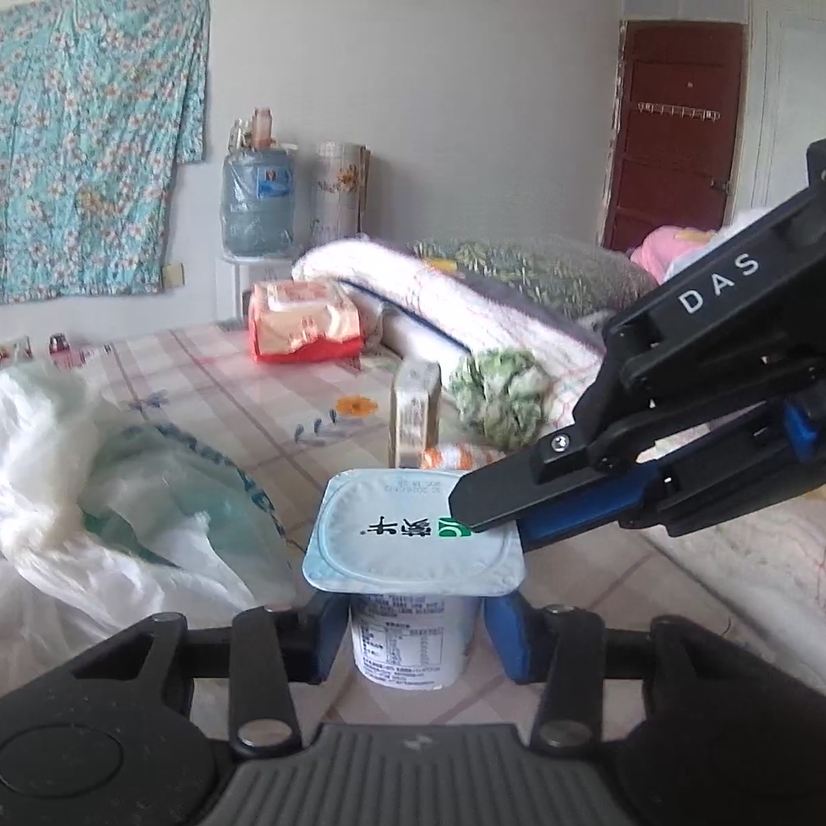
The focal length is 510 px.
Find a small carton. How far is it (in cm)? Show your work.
Pixel: (417, 383)
Edges: (390, 412), (438, 416)
Size in the image = sqrt((438 - 390)^2 + (416 - 412)^2) = 48 px
True size ≈ 2.8 cm
Depth = focal length * true size / size in the image = 510 * 2.8 / 48 = 29.8 cm
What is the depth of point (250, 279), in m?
1.604
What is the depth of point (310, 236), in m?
1.753
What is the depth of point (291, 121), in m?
1.547
